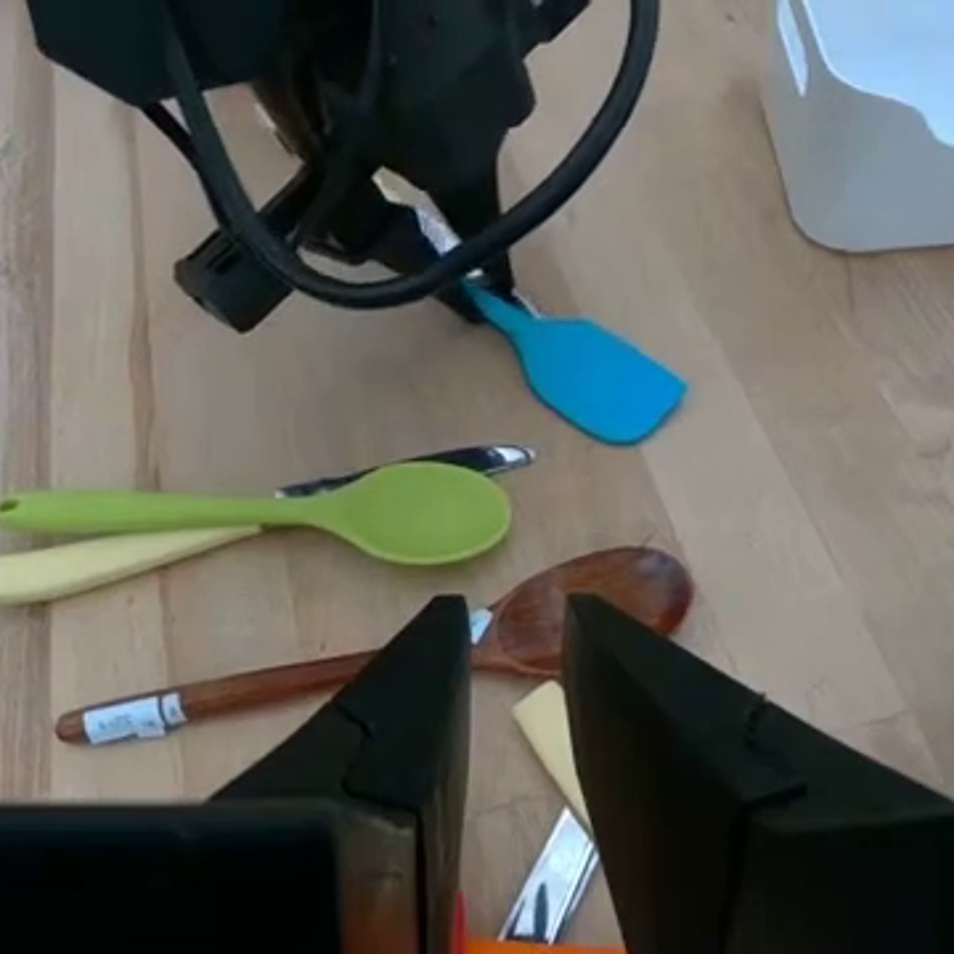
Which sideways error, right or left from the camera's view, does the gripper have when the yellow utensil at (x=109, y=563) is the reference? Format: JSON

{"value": "right"}

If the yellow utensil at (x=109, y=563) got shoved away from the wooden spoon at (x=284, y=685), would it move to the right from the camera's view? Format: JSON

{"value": "no"}

